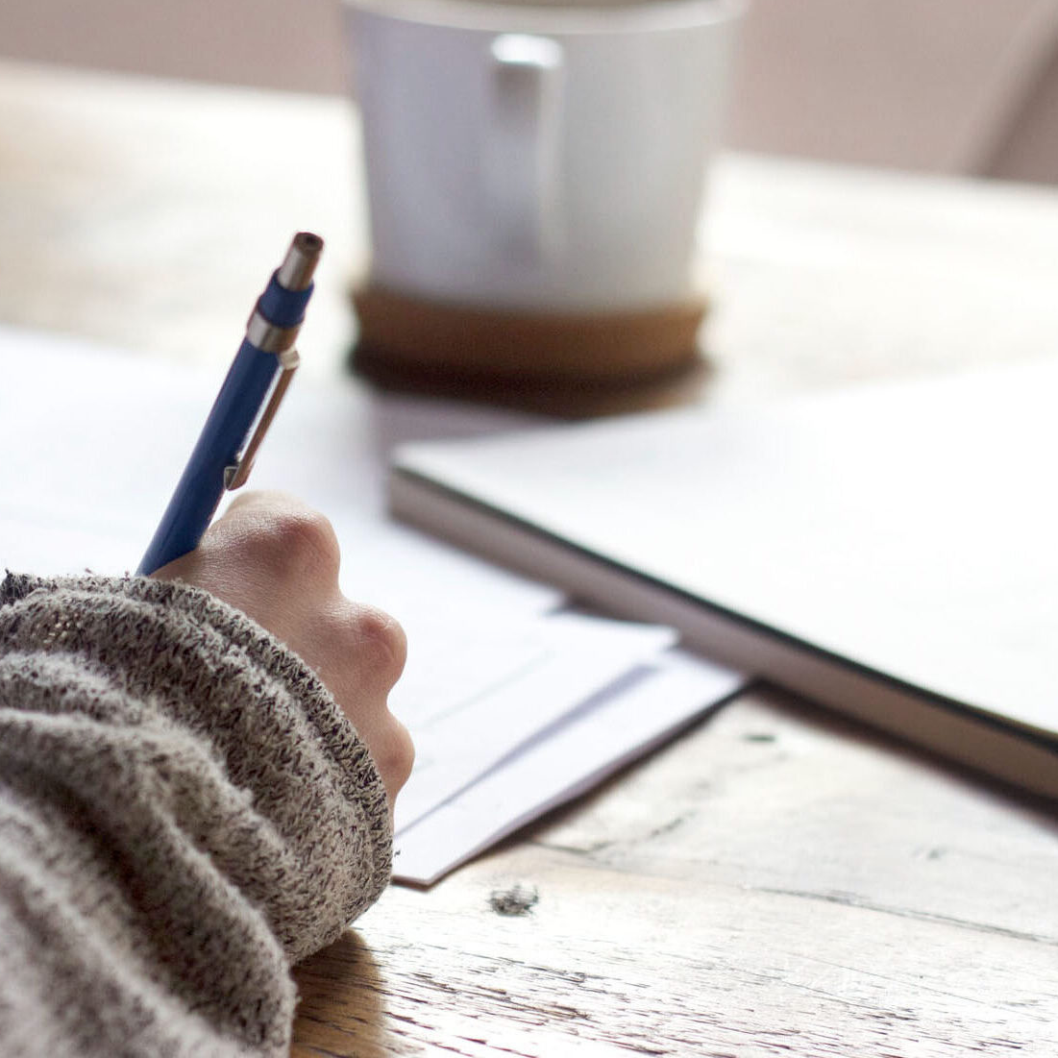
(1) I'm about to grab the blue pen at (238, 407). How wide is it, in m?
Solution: 0.010 meters
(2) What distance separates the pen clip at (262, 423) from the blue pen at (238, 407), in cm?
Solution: 0.7 centimeters
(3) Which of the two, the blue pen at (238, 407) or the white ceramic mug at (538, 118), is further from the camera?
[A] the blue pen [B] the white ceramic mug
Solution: B
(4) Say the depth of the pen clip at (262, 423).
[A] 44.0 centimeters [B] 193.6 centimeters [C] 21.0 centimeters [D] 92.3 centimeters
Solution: A
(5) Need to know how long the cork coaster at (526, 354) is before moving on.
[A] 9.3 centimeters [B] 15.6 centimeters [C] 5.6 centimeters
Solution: A
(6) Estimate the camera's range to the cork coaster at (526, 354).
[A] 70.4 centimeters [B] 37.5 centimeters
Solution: A
